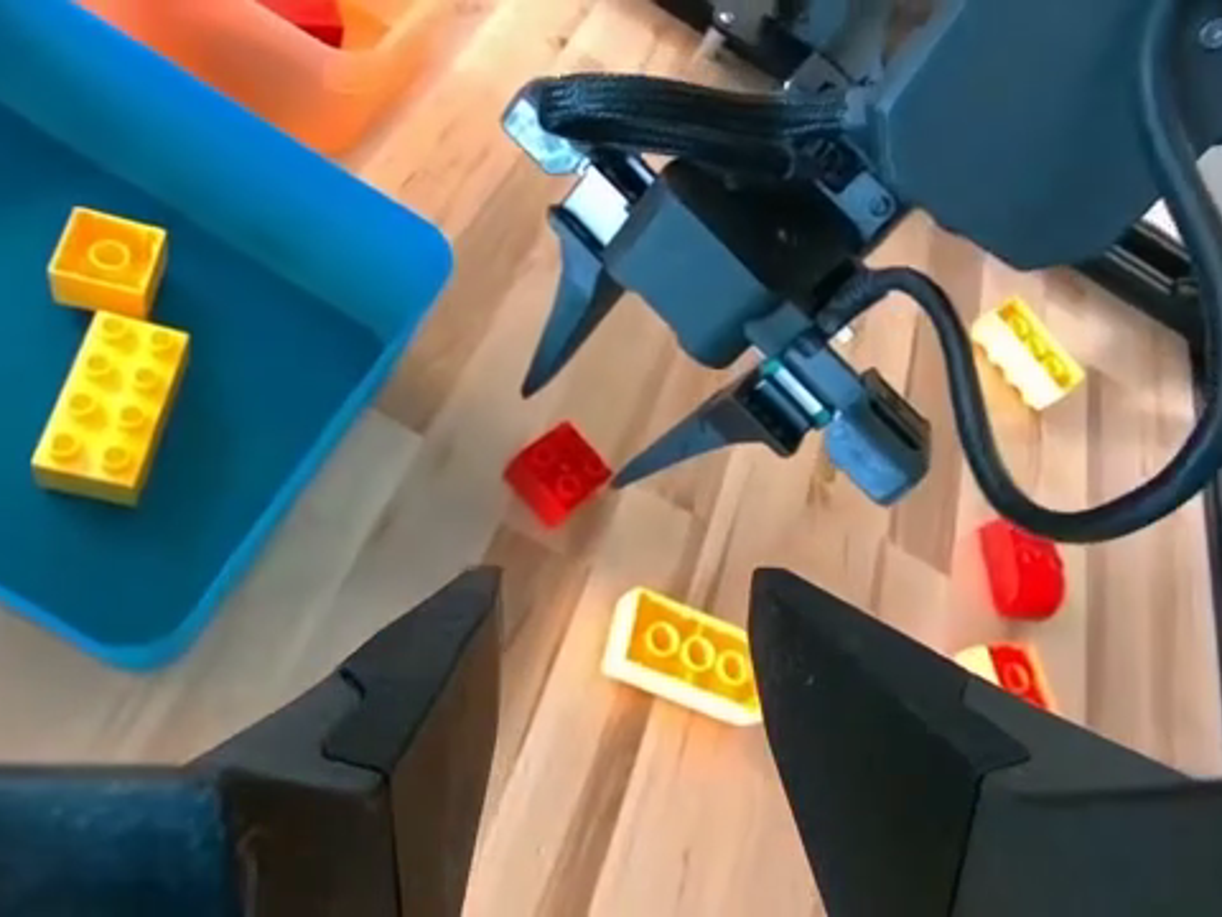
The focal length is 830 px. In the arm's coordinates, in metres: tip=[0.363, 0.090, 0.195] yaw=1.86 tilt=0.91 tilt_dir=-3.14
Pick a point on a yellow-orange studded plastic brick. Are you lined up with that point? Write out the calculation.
Yellow-orange studded plastic brick: at (110, 416)
Going straight down, the gripper lands at: (392, 802)
Error right in the picture ≈ -0.113 m
Error up in the picture ≈ 0.115 m
Picture right, in the arm's axes = (cos(yaw), sin(yaw)) = (cos(1.86), sin(1.86)) = (-0.285, 0.958)
Picture up, in the arm's axes = (-sin(yaw), cos(yaw)) = (-0.958, -0.285)
Move = error right * picture right + error up * picture up = -0.113 * (-0.285, 0.958) + 0.115 * (-0.958, -0.285) = (-0.078, -0.141) m
Target = tip + move = (0.363, 0.090) + (-0.078, -0.141) = (0.285, -0.051) m
Length of the move = sqrt((-0.078)^2 + (-0.141)^2) = 0.161 m
Lined up (within 0.02 m)? 0.161 >= 0.02, so no
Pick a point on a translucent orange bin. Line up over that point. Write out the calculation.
Translucent orange bin: at (314, 87)
Going straight down, the gripper lands at: (392, 802)
Error right in the picture ≈ -0.070 m
Error up in the picture ≈ 0.274 m
Picture right, in the arm's axes = (cos(yaw), sin(yaw)) = (cos(1.86), sin(1.86)) = (-0.285, 0.958)
Picture up, in the arm's axes = (-sin(yaw), cos(yaw)) = (-0.958, -0.285)
Move = error right * picture right + error up * picture up = -0.070 * (-0.285, 0.958) + 0.274 * (-0.958, -0.285) = (-0.243, -0.145) m
Target = tip + move = (0.363, 0.090) + (-0.243, -0.145) = (0.120, -0.055) m
Length of the move = sqrt((-0.243)^2 + (-0.145)^2) = 0.283 m
Already lined up (within 0.02 m)? 0.283 >= 0.02, so no
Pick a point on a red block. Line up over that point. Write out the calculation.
Red block: at (556, 472)
Going straight down, the gripper lands at: (392, 802)
Error right in the picture ≈ 0.051 m
Error up in the picture ≈ 0.126 m
Picture right, in the arm's axes = (cos(yaw), sin(yaw)) = (cos(1.86), sin(1.86)) = (-0.285, 0.958)
Picture up, in the arm's axes = (-sin(yaw), cos(yaw)) = (-0.958, -0.285)
Move = error right * picture right + error up * picture up = 0.051 * (-0.285, 0.958) + 0.126 * (-0.958, -0.285) = (-0.135, 0.013) m
Target = tip + move = (0.363, 0.090) + (-0.135, 0.013) = (0.228, 0.103) m
Length of the move = sqrt((-0.135)^2 + 0.013^2) = 0.136 m
Already lined up (within 0.02 m)? 0.136 >= 0.02, so no
